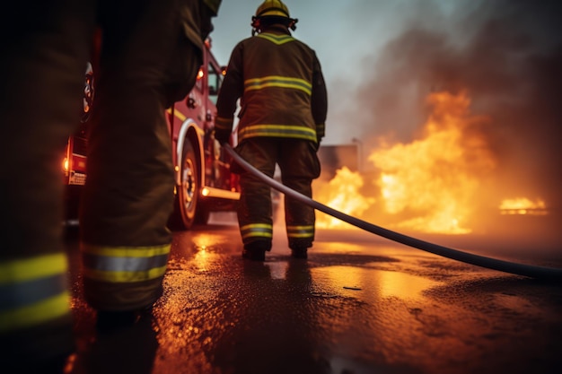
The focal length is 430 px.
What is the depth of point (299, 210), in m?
2.82
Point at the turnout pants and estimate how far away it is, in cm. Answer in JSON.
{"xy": [260, 193], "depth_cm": 271.5}
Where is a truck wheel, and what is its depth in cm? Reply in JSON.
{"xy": [187, 191], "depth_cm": 423.8}
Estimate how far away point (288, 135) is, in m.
2.75
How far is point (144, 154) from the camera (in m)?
1.50
